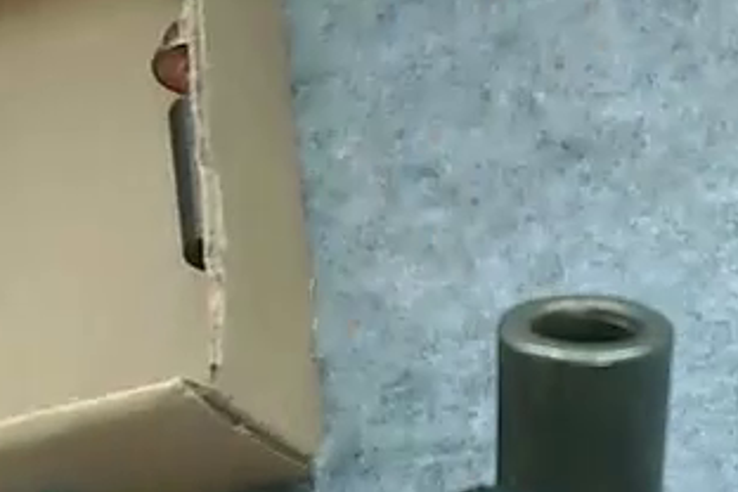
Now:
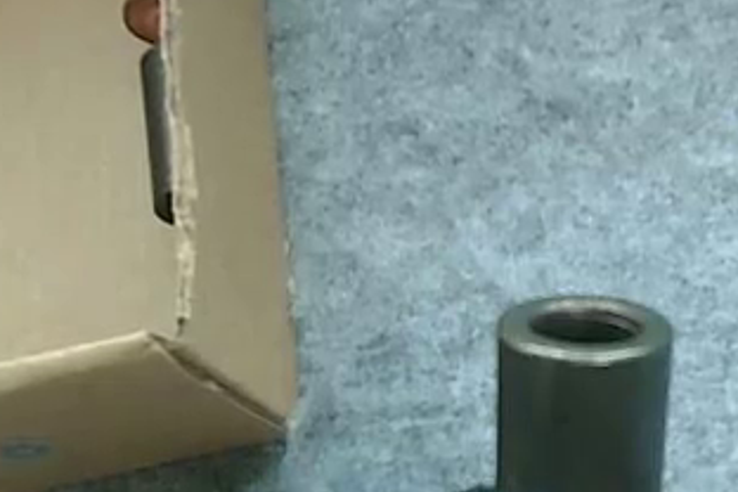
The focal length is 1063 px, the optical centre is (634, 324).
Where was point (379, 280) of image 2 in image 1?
[402, 319]
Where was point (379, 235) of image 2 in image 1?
[401, 275]
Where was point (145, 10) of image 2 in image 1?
[174, 62]
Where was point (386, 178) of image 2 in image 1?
[407, 220]
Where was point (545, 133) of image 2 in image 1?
[561, 173]
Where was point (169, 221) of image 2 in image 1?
[199, 268]
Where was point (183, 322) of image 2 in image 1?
[215, 368]
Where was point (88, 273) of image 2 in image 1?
[118, 316]
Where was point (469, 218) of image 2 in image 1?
[488, 258]
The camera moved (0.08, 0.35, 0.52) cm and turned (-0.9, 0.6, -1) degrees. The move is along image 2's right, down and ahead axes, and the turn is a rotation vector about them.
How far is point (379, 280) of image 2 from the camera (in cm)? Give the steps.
In image 1: (402, 319)
Lens distortion: small
Corrected for the turn = (402, 319) rotated by (0.9, -0.6, 1) degrees = (391, 298)
Parallax in y = 298 - 280 = 18 px
Pixels from centre = 298 - 324 = -26 px
Depth = (focal length * move down - pixels from centre * move ahead) / parallax = (1063 * 0.35 - (-26) * 0.52) / 18 = (372.05 - (-13.52)) / 18 = 385.57 / 18 = 21.4 cm
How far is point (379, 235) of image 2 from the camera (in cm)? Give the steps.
In image 1: (401, 275)
Lens distortion: small
Corrected for the turn = (401, 275) rotated by (0.9, -0.6, 1) degrees = (390, 254)
Parallax in y = 254 - 235 = 19 px
Pixels from centre = 254 - 324 = -70 px
Depth = (focal length * move down - pixels from centre * move ahead) / parallax = (1063 * 0.35 - (-70) * 0.52) / 19 = (372.05 - (-36.4)) / 19 = 408.45 / 19 = 21.5 cm
